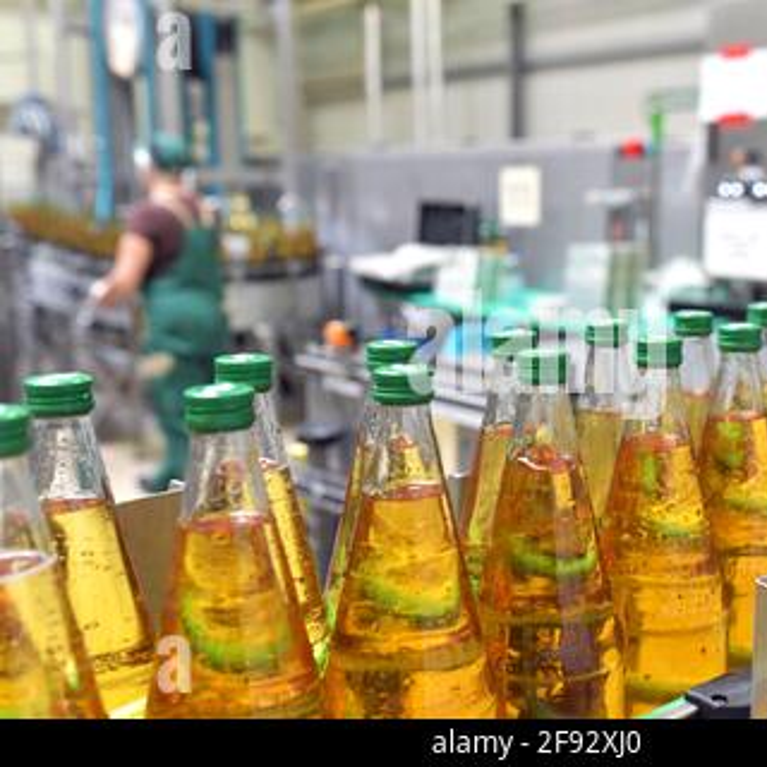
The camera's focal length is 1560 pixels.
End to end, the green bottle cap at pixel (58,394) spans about 3.2 centimetres.
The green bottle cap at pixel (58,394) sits 73.6 centimetres from the camera.
